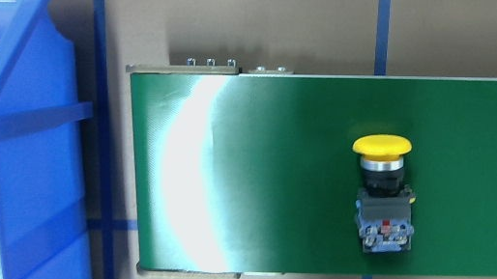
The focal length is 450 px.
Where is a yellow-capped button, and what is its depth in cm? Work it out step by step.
Location: (379, 148)
Edge pixels: (353, 147), (411, 147)
Apparent span = 411 - 353 = 58 px
True span ≈ 4.1 cm
Distance from the camera = focal length × true span / apparent span = 450 × 4.1 / 58 = 31.8 cm
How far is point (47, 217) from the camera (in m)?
0.339
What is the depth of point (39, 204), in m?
0.326
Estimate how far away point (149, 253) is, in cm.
33.9
